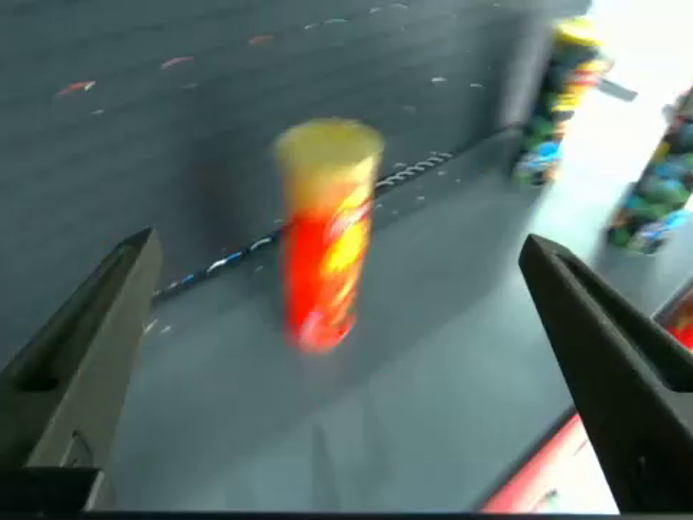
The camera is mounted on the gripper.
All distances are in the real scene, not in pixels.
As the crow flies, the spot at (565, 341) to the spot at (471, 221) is 58 centimetres.
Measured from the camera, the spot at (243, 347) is 49 centimetres away.
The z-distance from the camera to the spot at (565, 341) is 11 centimetres.
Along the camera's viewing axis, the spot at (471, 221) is 68 centimetres out.
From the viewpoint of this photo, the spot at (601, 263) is 62 centimetres away.
